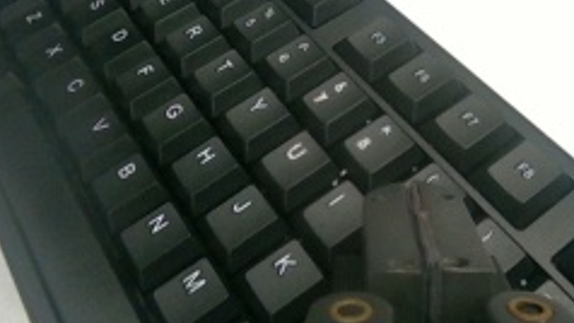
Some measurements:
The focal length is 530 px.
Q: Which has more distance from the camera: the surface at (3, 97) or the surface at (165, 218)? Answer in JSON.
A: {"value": "surface at (3, 97)"}
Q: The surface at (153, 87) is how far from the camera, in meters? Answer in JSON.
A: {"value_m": 0.157}
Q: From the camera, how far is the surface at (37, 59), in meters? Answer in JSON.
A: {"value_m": 0.173}
